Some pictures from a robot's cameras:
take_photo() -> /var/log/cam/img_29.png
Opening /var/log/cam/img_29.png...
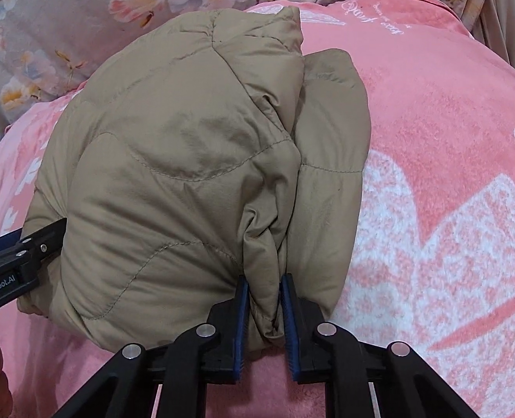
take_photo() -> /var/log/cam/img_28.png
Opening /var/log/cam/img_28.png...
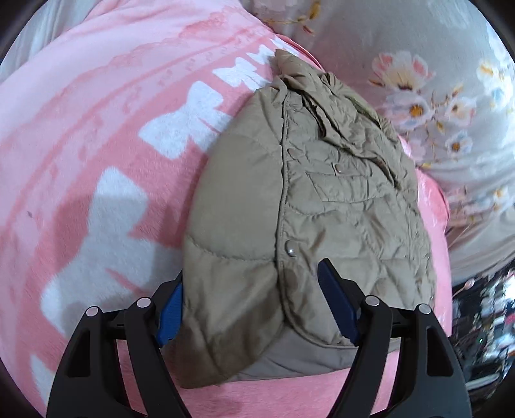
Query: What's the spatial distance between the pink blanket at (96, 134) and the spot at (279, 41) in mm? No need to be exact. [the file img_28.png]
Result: 536mm
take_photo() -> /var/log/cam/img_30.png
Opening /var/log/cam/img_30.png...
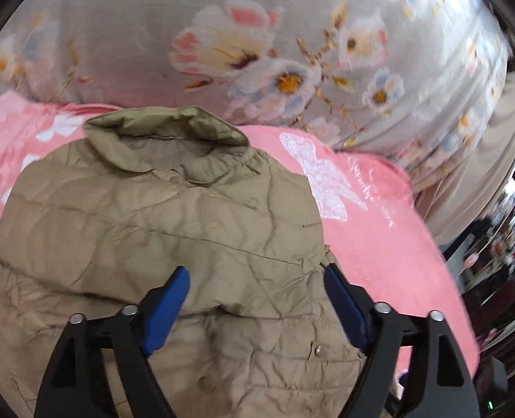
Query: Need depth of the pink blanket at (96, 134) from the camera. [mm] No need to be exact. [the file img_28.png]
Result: 111mm
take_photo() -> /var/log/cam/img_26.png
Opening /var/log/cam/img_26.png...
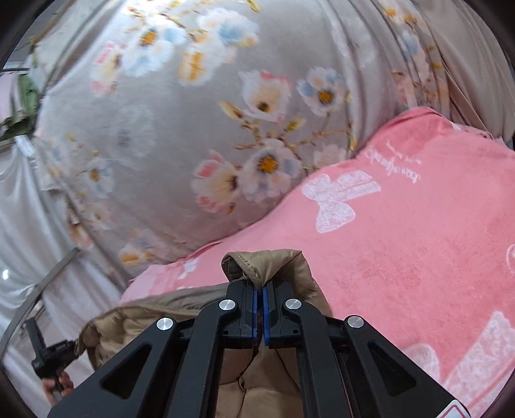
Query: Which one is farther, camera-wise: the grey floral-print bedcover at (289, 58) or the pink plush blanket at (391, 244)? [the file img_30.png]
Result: the pink plush blanket
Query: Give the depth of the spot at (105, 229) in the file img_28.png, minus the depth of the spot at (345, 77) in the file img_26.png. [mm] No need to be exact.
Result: -389mm
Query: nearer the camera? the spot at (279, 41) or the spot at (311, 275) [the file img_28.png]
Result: the spot at (311, 275)
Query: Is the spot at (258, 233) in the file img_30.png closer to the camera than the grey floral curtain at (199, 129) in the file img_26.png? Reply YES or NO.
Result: YES
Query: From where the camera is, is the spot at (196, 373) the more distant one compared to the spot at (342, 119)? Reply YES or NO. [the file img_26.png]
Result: NO
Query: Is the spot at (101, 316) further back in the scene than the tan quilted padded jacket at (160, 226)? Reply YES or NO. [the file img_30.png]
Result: NO
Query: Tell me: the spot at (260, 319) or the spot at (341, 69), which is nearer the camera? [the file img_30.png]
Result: the spot at (260, 319)
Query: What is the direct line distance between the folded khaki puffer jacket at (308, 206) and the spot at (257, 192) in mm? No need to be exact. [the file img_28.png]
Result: 46mm
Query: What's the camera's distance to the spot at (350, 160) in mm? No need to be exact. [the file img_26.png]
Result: 640mm
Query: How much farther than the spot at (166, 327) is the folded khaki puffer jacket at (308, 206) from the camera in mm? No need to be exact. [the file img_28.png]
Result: 93mm
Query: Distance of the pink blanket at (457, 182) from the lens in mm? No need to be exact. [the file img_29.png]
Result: 129mm
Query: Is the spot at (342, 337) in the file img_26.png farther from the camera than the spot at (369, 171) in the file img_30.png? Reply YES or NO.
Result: NO
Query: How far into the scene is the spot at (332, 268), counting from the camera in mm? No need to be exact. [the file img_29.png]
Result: 109mm
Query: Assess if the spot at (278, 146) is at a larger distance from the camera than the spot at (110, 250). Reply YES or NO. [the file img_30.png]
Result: YES
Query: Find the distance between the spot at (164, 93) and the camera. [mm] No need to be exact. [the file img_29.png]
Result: 109mm
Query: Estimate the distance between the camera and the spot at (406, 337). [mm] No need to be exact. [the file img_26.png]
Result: 171mm
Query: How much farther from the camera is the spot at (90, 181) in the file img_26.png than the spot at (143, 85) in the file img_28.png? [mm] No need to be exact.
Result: 425mm
